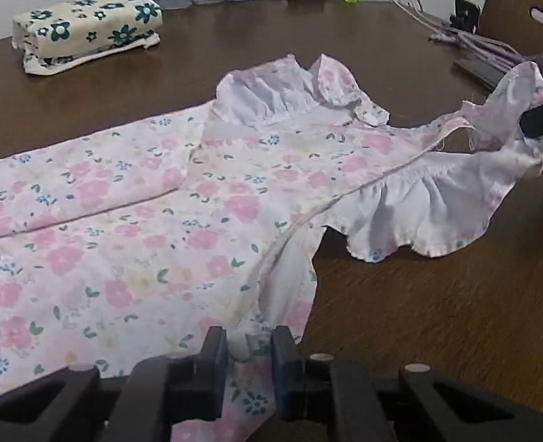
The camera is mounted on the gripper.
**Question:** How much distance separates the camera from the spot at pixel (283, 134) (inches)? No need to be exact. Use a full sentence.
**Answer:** The spot at pixel (283, 134) lies at roughly 14 inches from the camera.

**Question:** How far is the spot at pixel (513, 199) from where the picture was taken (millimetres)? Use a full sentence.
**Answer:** Measured from the camera, the spot at pixel (513, 199) is 356 millimetres away.

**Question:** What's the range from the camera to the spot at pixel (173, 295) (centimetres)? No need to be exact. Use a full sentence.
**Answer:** The spot at pixel (173, 295) sits 23 centimetres from the camera.

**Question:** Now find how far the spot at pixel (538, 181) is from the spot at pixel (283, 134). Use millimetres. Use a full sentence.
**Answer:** The distance of the spot at pixel (283, 134) from the spot at pixel (538, 181) is about 266 millimetres.

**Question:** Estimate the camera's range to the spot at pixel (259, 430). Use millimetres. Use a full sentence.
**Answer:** The spot at pixel (259, 430) appears at a camera distance of 178 millimetres.

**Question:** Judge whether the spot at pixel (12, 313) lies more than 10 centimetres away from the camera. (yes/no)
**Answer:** Yes.

